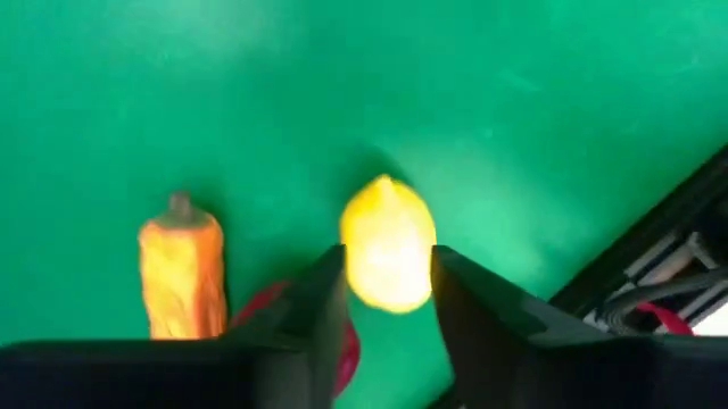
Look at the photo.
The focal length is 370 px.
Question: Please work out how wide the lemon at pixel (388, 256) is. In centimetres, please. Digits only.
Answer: 4.4

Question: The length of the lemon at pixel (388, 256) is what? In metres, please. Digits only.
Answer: 0.064

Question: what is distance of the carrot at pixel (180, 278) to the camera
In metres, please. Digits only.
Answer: 0.175

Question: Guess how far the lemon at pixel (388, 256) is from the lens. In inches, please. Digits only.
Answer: 6.4

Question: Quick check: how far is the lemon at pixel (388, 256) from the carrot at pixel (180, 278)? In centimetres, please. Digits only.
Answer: 9.9

